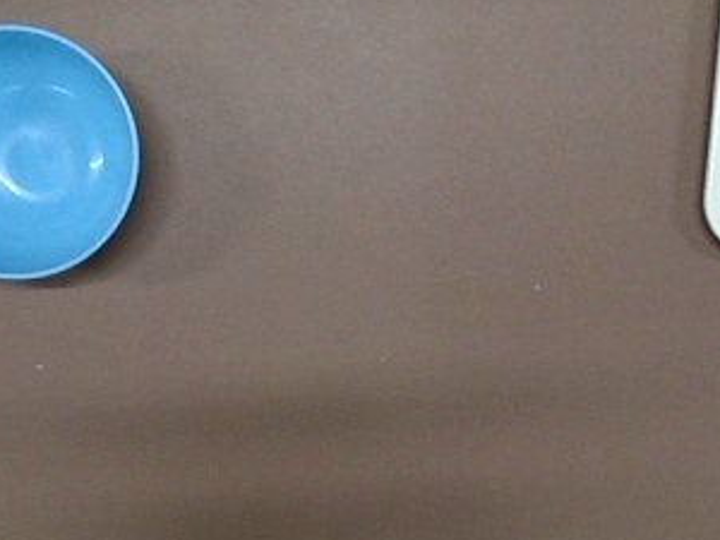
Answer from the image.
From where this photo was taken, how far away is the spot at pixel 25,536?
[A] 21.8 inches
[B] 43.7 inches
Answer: [A] 21.8 inches
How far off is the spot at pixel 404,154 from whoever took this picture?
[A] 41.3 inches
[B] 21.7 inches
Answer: [B] 21.7 inches
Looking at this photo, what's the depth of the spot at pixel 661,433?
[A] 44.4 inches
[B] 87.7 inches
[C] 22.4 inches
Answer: [C] 22.4 inches
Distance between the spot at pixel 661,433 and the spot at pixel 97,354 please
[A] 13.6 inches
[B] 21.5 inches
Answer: [A] 13.6 inches
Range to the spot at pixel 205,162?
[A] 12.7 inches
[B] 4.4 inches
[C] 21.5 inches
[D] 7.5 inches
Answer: [C] 21.5 inches
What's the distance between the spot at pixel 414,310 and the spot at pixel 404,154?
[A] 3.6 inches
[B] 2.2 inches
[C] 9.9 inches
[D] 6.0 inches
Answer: [A] 3.6 inches
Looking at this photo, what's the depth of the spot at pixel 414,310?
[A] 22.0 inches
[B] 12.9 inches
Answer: [A] 22.0 inches
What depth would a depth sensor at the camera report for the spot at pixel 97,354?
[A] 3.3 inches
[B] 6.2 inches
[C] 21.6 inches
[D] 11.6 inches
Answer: [C] 21.6 inches
